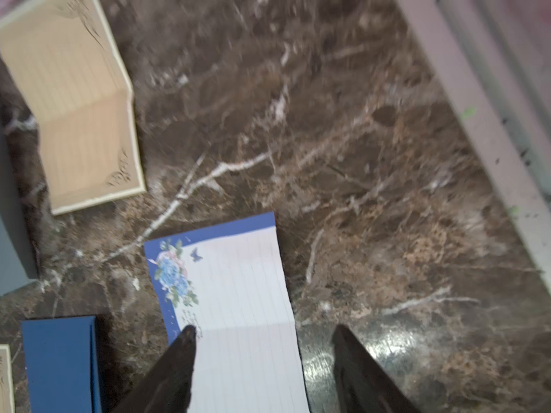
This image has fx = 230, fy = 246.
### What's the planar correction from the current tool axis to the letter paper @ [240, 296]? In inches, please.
Left: 0.8 in, then down: 2.4 in

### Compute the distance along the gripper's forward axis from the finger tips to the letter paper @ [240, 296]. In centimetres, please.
8.0 cm

